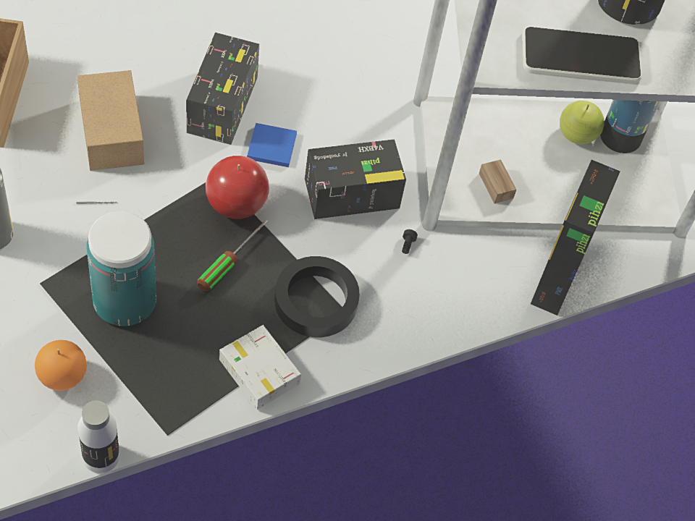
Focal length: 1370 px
Input: Give me the range from the camera to the jar @ (121, 268). Tell me briefly.
Output: I'd say 5.3 feet.
Input: Give me the range from the camera to the tile @ (271, 145). Tell me briefly.
Output: I'd say 6.2 feet.
Input: Give me the range from the camera to the block @ (497, 181). Tell me briefly.
Output: I'd say 6.1 feet.
Input: Give me the range from the camera to point (363, 286). Tell me briefly.
Output: I'd say 5.9 feet.
Input: Give me the range from the camera to the box @ (260, 367). Tell me briefly.
Output: I'd say 5.5 feet.
Input: Give me the range from the camera to point (580, 113). Tell me briefly.
Output: I'd say 6.2 feet.
Input: Less than 5 feet from the camera: is that where point (285, 2) is?
Output: Nope.
